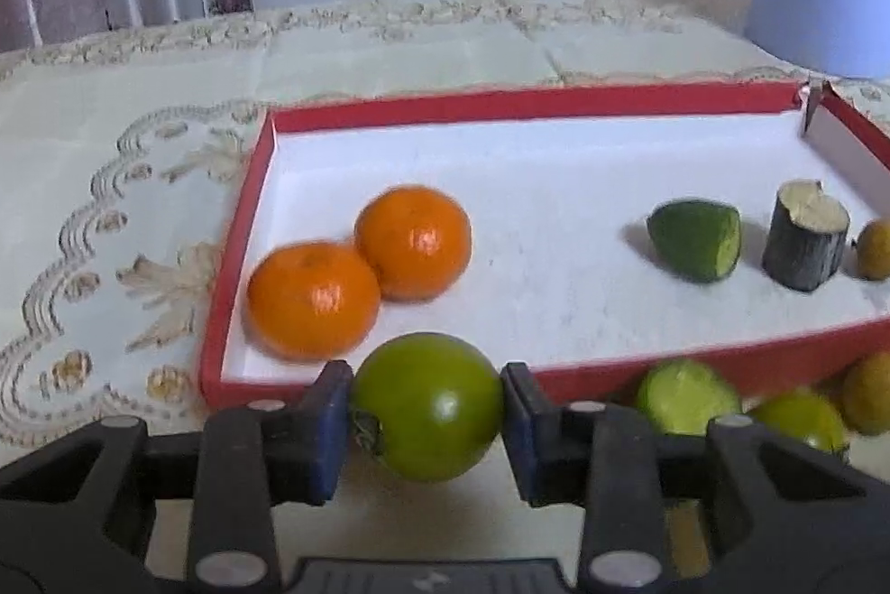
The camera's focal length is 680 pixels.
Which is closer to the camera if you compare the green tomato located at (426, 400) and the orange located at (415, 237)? That would be the green tomato.
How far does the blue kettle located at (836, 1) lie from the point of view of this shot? 45.3 cm, roughly.
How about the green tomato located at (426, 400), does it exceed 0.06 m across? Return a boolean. False
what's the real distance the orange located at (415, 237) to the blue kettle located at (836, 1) Somewhere around 43.4 cm.
